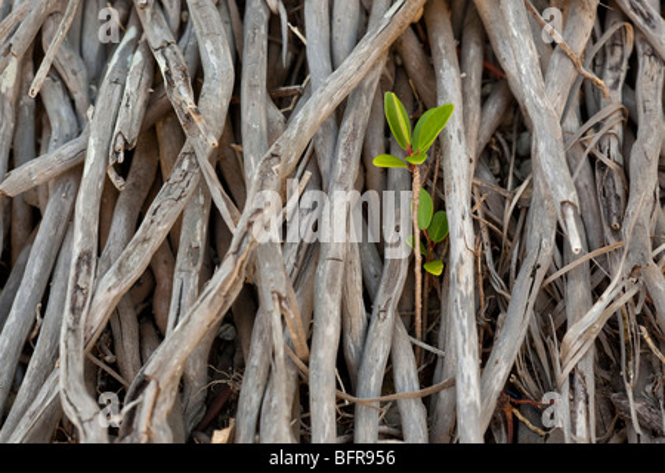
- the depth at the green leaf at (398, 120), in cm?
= 68.1
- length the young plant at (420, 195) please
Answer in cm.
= 15.3
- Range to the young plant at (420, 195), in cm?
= 69.7
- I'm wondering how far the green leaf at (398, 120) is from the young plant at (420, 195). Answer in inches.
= 2.0
